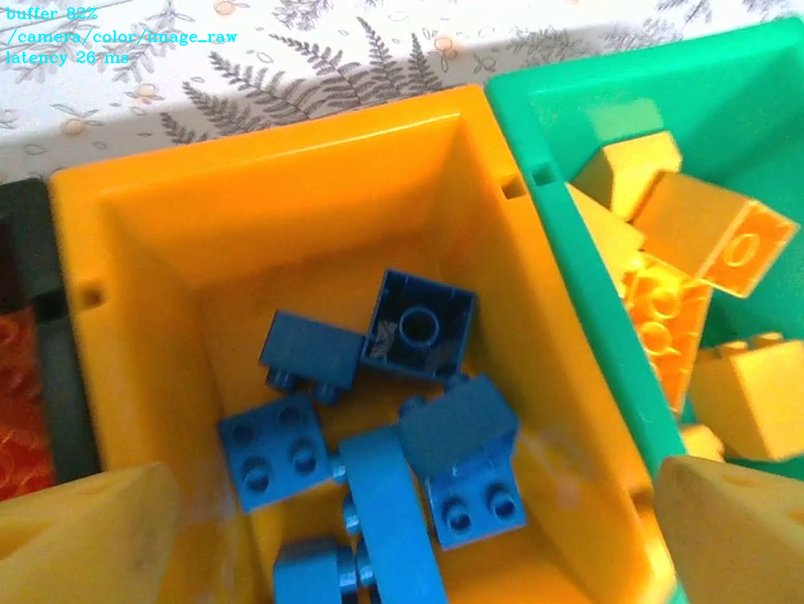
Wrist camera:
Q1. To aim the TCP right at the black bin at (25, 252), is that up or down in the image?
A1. Up.

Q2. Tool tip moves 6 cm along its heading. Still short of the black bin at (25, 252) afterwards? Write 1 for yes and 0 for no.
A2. 0

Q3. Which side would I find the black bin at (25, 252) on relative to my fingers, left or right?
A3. Left.

